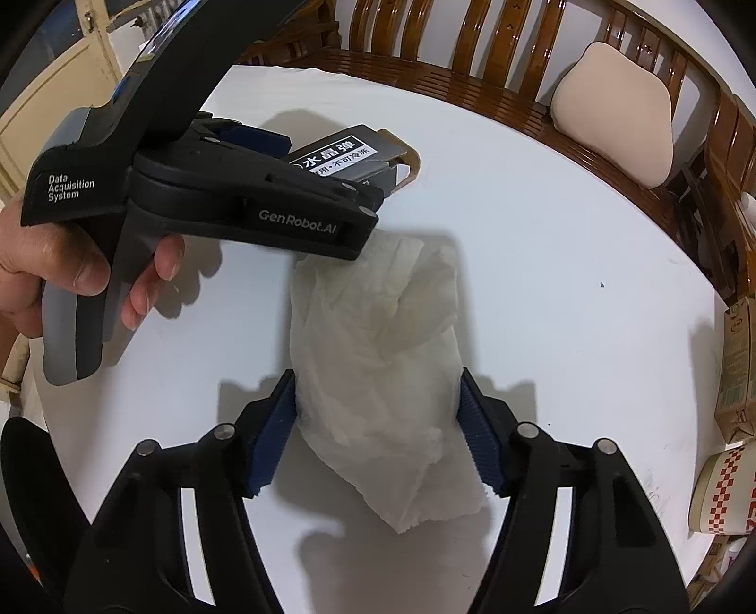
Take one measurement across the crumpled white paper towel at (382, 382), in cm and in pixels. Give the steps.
True size ≈ 6.4 cm
Opposite edges: (296, 392), (461, 373)
Size in pixels = √((461 - 296)² + (392 - 373)²) = 166 px
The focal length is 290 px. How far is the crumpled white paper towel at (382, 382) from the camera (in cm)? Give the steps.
Depth = focal length · true size / size in pixels = 290 · 6.4 / 166 = 11.2 cm
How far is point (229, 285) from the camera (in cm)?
14.3
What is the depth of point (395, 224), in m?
0.159
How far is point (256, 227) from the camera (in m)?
0.082
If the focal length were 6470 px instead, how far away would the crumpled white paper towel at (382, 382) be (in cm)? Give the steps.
Depth = focal length · true size / size in pixels = 6470 · 6.4 / 166 = 249.4 cm
